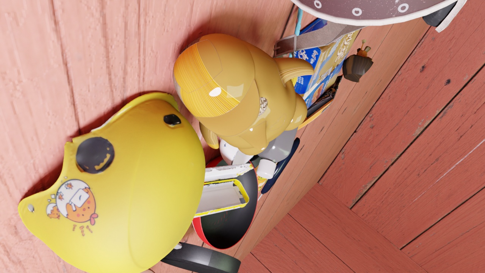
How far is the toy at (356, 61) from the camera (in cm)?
79.4
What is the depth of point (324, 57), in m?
0.733
